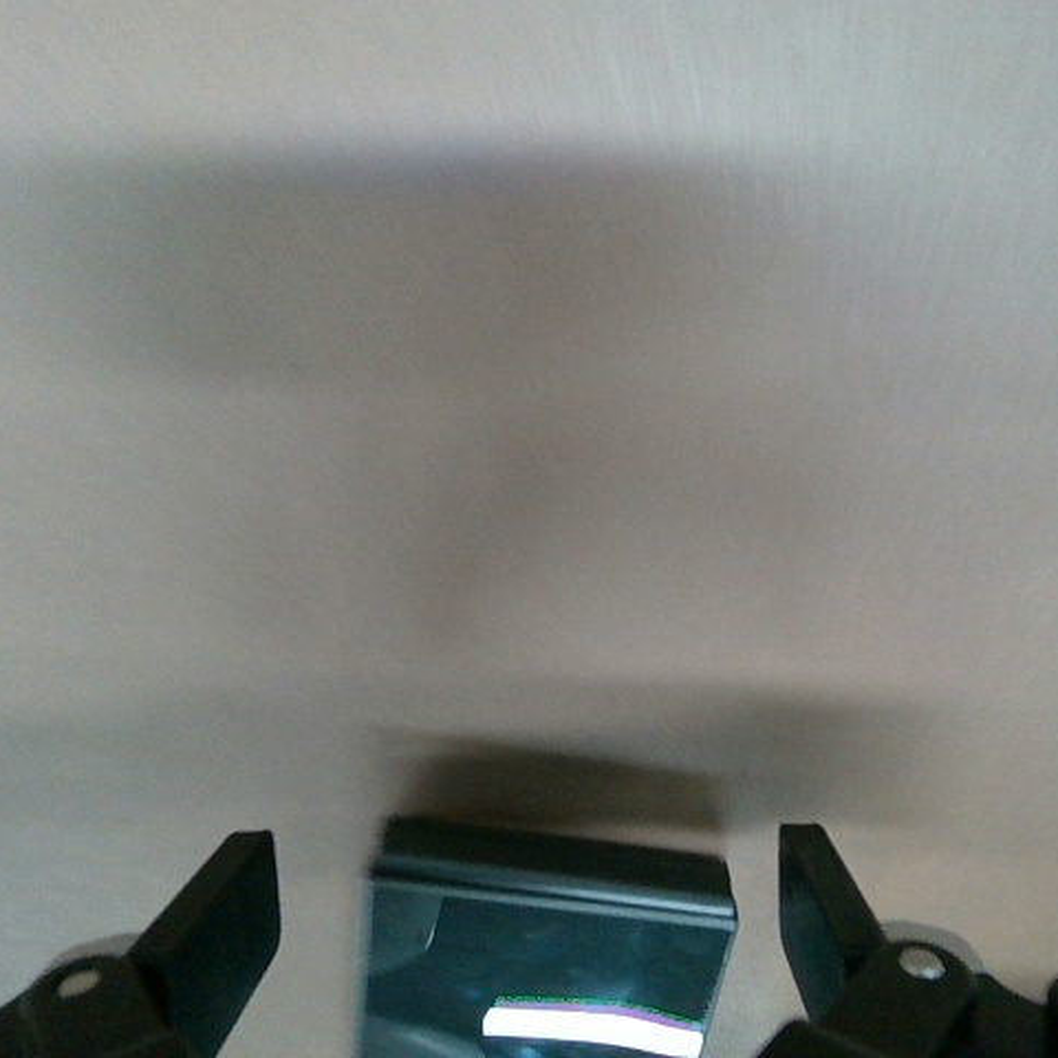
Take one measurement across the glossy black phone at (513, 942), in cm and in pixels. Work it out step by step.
True size ≈ 6.5 cm
Edges: (369, 936), (727, 953)
Apparent size = √((727 - 369)² + (953 - 936)²) = 358 px
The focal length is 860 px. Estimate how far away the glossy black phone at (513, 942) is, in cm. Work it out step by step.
Depth = focal length × true size / apparent size = 860 × 6.5 / 358 = 15.6 cm
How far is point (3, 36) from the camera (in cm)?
11.8
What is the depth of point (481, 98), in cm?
11.9
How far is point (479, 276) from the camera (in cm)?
12.8
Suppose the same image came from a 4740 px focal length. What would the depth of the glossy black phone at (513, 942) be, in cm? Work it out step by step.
Depth = focal length × true size / apparent size = 4740 × 6.5 / 358 = 86.1 cm
